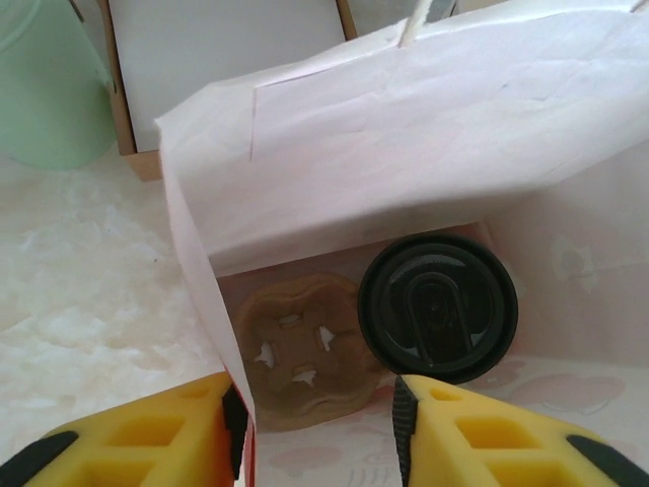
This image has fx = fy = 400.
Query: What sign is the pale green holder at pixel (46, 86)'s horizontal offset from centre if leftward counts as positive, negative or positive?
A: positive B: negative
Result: A
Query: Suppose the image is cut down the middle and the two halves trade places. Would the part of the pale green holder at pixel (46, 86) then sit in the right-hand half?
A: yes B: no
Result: A
